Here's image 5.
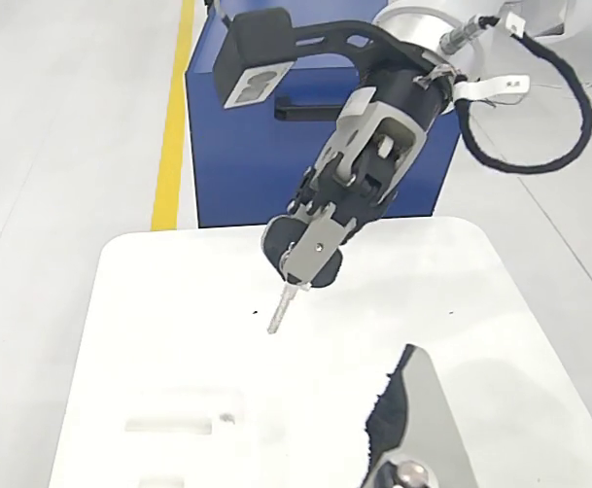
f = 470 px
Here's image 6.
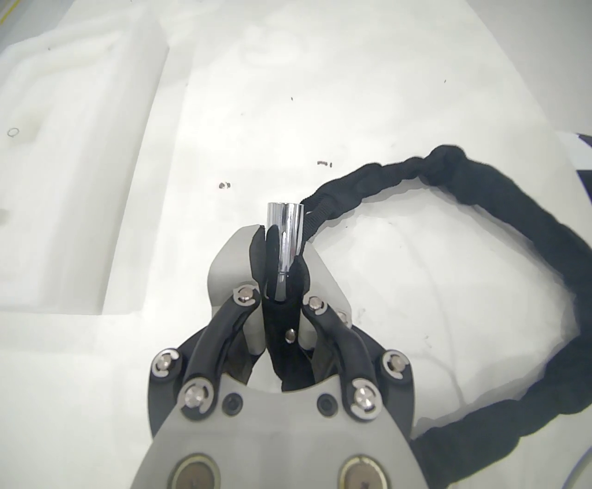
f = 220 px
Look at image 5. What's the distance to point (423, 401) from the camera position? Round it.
I'd estimate 0.11 metres.
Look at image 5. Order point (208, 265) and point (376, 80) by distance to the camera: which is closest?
Point (376, 80), I think.
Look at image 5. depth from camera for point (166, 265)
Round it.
Around 0.72 metres.
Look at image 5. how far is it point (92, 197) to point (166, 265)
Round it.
I get 1.30 metres.
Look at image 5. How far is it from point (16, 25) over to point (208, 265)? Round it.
About 3.80 metres apart.
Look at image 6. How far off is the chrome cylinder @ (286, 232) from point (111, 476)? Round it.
Close to 0.18 metres.
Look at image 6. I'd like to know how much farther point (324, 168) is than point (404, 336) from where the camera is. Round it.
About 0.04 metres further away.
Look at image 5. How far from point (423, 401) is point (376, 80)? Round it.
They're about 0.27 metres apart.
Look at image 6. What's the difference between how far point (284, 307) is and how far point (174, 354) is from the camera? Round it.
Point (284, 307) is farther by 0.03 metres.
